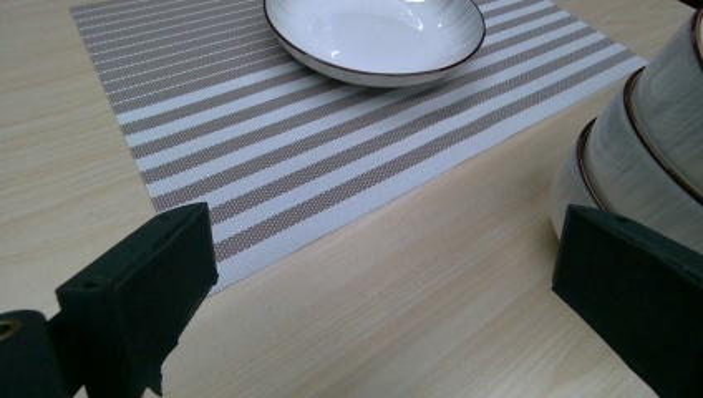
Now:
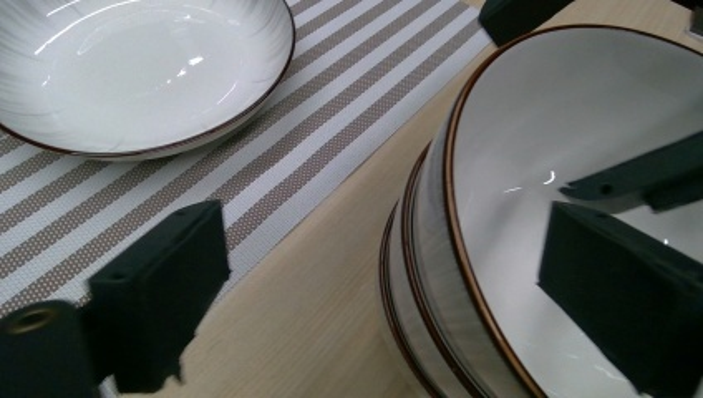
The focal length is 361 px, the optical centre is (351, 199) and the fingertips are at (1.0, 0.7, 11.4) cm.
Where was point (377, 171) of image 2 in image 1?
[534, 138]
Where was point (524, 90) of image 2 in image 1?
out of view
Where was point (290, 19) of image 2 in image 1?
[481, 18]
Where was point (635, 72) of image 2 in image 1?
out of view
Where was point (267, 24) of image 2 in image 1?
[456, 21]
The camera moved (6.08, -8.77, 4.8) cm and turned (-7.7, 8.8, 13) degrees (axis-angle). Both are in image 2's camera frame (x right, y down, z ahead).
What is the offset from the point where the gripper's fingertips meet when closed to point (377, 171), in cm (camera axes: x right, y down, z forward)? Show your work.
Same point in image 1: (534, 138)
Lens distortion: small
With the camera's turn undone = (534, 138) rotated by (7.7, -8.8, -13) degrees = (452, 59)
Parallax in y = 59 − 171 = -112 px
Pixels from centre = 59 − 199 = -140 px
Depth = (focal length × move down − pixels from centre × move ahead) / parallax = (361 × (-8.77) − (-140) × 4.8) / (-112) = (-3165.97 − (-672)) / (-112) = -2493.97 / (-112) = 22.3 cm
Right of the camera = (x − centre x) × depth / focal length = (377 − 351) × 22.3 / 361 = 1.6 cm
Down from the camera = (y − centre y) × depth / focal length = (171 − 199) × 22.3 / 361 = -1.7 cm
From the fingertips = (right, down, depth) − fingertips = (1.6, -1.7, 22.3) − (1.0, 0.7, 11.4) = (0.6, -2.4, 10.9) cm
Between the fingers? no
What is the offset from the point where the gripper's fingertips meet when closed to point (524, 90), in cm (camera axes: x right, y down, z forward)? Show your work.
Same point in image 1: out of view, so can't triangulate
Depth ≈ 11.5 cm
Right of the camera = (x − centre x) × depth / focal length = (524 − 351) × 11.5 / 361 = 5.5 cm
Down from the camera = (y − centre y) × depth / focal length = (90 − 199) × 11.5 / 361 = -3.5 cm
From the fingertips = (right, down, depth) − fingertips = (5.5, -3.5, 11.5) − (1.0, 0.7, 11.4) = (4.5, -4.2, 0.1) cm
Between the fingers? no
